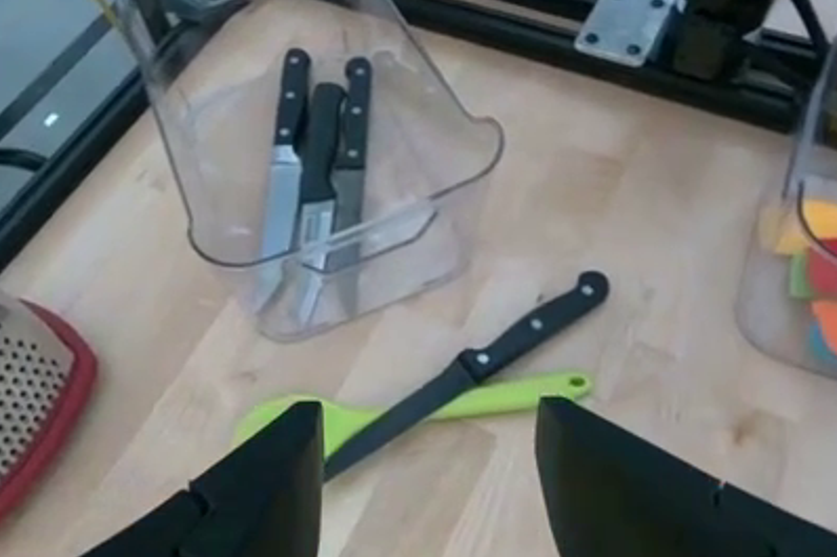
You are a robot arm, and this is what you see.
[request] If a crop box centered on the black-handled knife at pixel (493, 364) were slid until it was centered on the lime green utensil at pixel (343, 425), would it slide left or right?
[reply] left
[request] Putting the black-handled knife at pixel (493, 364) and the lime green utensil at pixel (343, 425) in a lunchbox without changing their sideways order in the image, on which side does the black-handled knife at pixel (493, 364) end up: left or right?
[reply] right
